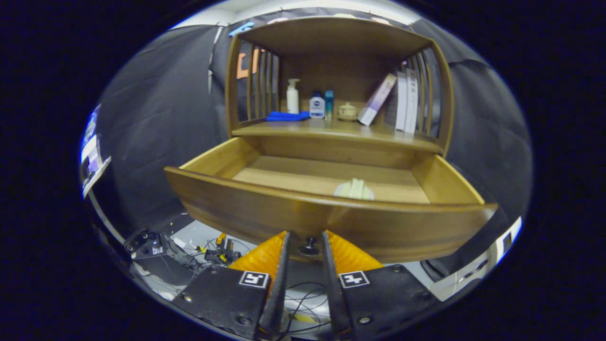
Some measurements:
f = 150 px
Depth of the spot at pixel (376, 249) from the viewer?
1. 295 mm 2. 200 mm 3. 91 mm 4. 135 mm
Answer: 4.
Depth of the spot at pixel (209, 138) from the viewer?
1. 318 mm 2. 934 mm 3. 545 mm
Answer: 2.
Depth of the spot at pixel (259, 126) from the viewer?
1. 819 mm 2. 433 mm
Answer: 2.
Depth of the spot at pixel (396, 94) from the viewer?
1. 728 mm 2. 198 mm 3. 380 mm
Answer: 3.
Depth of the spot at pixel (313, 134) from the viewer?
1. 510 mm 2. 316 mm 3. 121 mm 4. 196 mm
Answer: 2.
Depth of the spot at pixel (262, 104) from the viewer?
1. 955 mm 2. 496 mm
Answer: 2.
